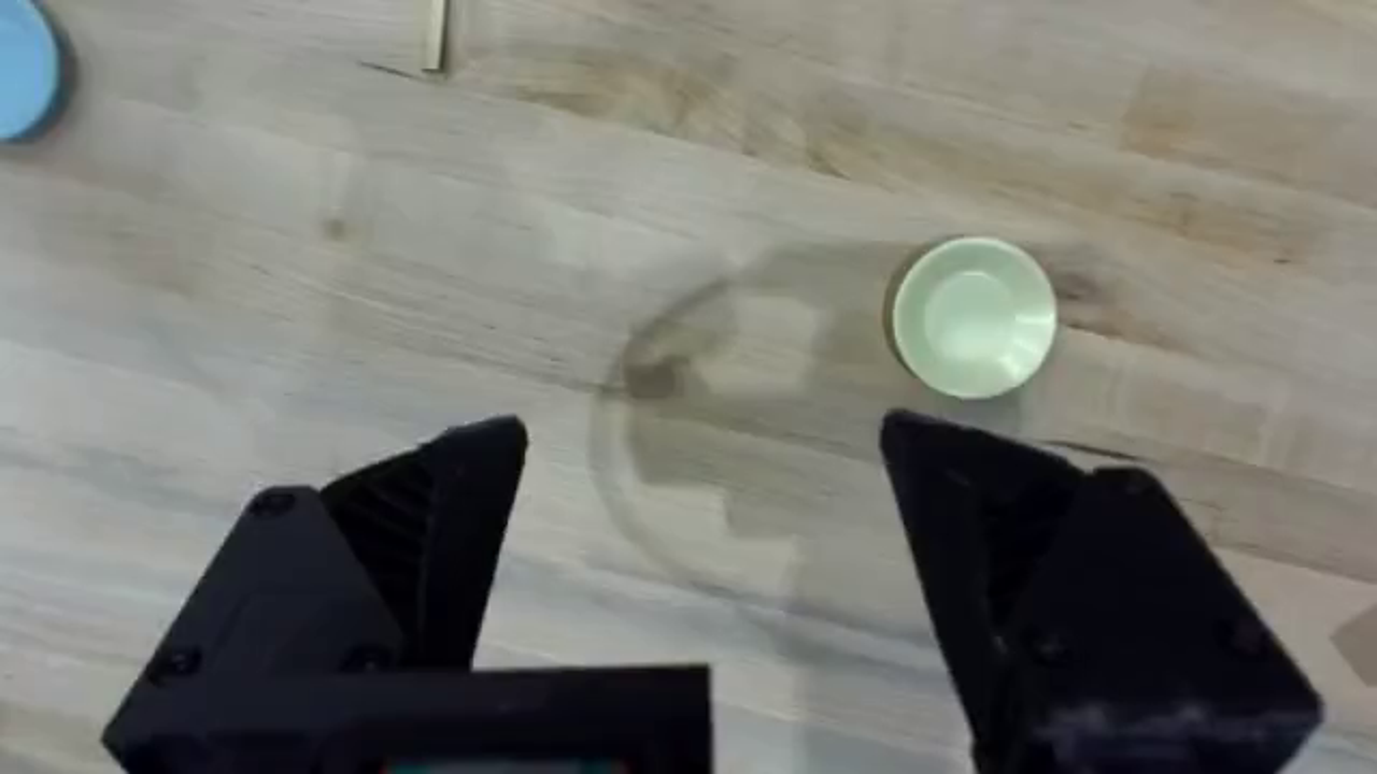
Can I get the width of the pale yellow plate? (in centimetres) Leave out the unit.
8.4

